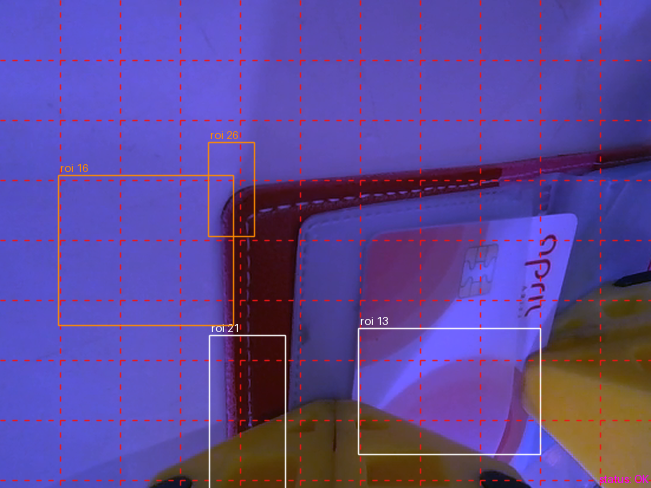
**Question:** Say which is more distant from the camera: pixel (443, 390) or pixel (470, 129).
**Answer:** pixel (443, 390)

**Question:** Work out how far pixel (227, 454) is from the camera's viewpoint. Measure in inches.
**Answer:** 2.7 in

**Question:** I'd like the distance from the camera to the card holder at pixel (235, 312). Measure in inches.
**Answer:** 2.9 in

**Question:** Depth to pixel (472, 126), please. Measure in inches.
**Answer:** 3.5 in

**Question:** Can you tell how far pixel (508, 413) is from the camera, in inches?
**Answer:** 5.1 in

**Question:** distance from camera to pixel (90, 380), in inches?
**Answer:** 2.5 in

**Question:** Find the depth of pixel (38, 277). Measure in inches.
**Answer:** 2.2 in

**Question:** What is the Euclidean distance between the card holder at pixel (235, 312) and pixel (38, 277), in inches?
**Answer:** 1.1 in

